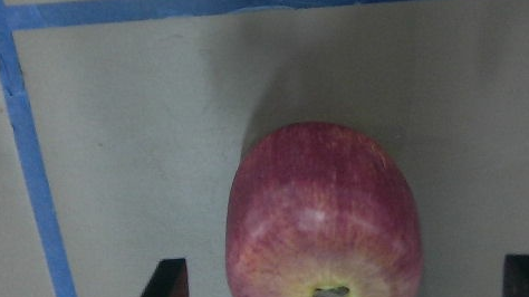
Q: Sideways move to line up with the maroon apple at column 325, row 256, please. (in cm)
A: 0.5 to the left
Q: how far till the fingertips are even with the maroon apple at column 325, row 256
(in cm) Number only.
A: 0.7
